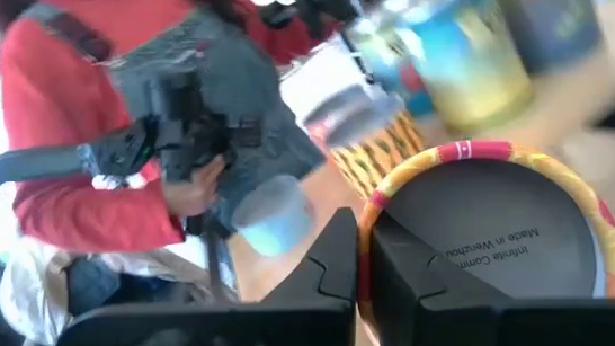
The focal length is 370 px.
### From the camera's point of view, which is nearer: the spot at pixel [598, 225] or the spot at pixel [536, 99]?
spot at pixel [598, 225]

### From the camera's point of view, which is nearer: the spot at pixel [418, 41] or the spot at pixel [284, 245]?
spot at pixel [418, 41]

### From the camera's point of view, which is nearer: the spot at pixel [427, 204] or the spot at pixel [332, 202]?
spot at pixel [427, 204]

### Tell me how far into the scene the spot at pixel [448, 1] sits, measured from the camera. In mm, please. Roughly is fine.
220

